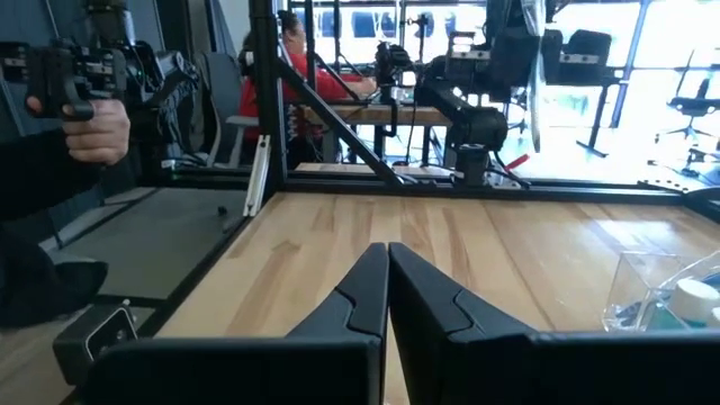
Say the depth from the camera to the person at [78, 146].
43.1 cm.
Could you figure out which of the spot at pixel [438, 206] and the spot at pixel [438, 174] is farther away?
The spot at pixel [438, 174].
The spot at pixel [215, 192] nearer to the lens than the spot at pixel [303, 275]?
No.
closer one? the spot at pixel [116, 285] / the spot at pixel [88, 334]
The spot at pixel [88, 334].
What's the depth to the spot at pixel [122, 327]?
28.9 cm.
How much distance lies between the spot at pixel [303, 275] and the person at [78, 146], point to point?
30.9 cm.
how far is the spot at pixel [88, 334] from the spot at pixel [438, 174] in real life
57.9 cm.
